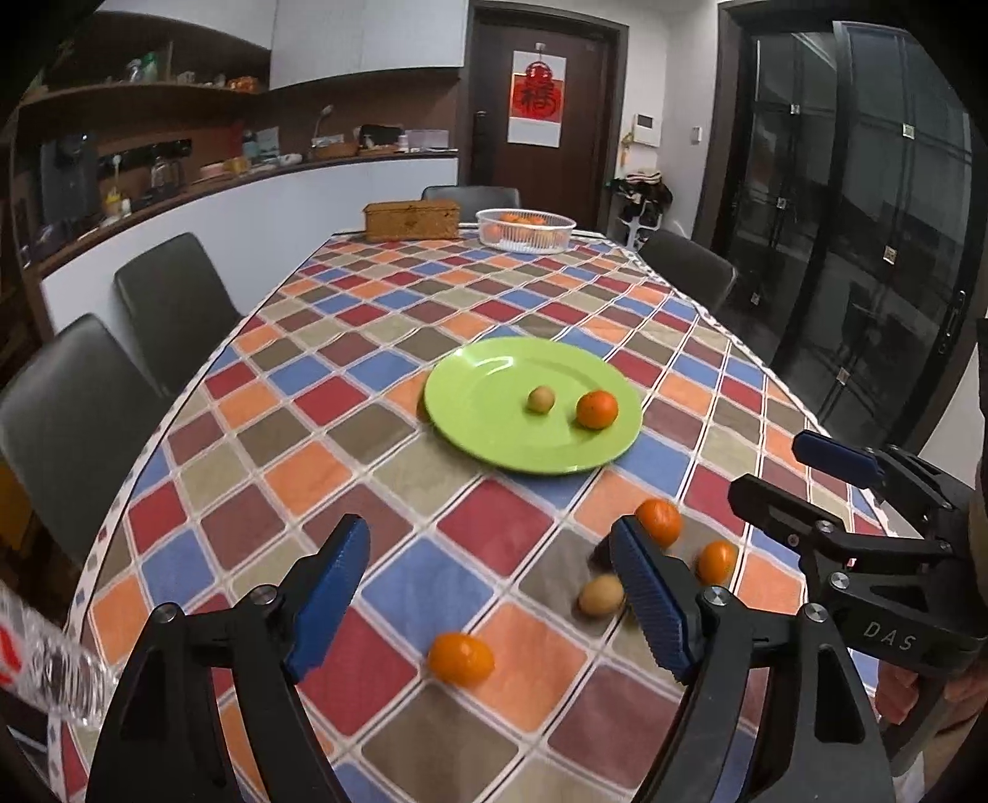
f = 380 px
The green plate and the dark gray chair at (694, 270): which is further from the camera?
the dark gray chair
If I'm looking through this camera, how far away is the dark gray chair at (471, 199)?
120 cm
